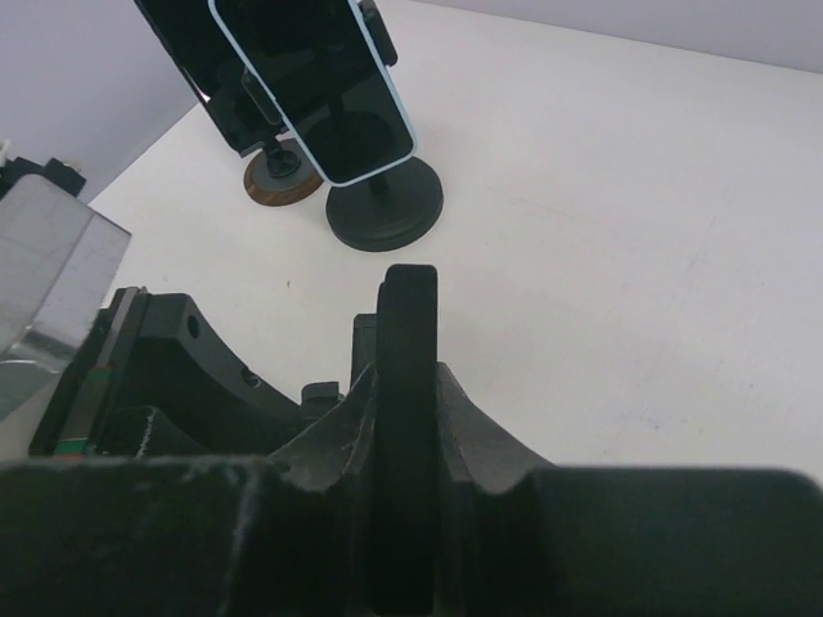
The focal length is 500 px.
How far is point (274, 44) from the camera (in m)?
0.293
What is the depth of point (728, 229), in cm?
40.6
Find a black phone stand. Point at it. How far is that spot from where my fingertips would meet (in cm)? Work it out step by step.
Where the fingertips would meet: at (408, 374), depth ≈ 14.9 cm
Black phone stand: at (376, 215), depth ≈ 45.7 cm
Ahead = object depth − fingertip depth = 45.7 − 14.9 = 30.8 cm
Right of the fingertips ≈ -3.2 cm
Down from the fingertips ≈ -10.8 cm
Distance = √(ahead² + right² + down²) = √(30.8² + (-3.2)² + (-10.8)²) = 32.8 cm
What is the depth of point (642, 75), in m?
0.516
